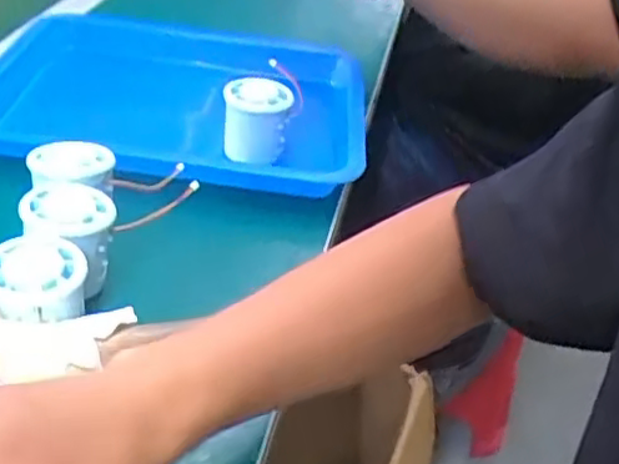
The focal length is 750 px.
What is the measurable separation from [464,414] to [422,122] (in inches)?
19.49

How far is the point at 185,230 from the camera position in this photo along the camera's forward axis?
1.859 ft

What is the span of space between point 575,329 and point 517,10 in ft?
2.767

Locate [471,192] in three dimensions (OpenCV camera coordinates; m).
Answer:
(0.089, -0.022, 0.418)

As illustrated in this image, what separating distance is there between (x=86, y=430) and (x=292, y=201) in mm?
355

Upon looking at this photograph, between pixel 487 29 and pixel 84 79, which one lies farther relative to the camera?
pixel 487 29

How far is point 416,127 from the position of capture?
3.595 feet

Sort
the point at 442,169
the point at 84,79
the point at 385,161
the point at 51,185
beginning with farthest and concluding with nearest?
the point at 442,169 > the point at 385,161 > the point at 84,79 > the point at 51,185

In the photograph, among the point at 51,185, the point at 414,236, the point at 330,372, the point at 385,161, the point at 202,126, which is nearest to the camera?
the point at 330,372

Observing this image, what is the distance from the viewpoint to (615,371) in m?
0.298

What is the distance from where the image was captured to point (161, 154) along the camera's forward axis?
36.50 inches

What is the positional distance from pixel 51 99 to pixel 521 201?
599 mm

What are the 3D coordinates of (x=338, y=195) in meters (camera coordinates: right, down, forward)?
(0.024, -0.030, 0.614)

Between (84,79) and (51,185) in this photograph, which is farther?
(84,79)

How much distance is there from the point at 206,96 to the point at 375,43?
34.0cm

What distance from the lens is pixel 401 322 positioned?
392 millimetres

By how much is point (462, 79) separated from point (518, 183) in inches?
30.70

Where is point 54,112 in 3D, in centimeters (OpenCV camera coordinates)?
(-28.7, -13.4, 83.3)

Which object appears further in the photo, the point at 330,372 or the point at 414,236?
the point at 414,236

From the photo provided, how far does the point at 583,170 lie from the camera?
1.138ft

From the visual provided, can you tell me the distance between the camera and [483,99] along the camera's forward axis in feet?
3.905

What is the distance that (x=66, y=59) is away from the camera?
75.6 cm

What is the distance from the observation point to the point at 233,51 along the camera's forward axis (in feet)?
2.559
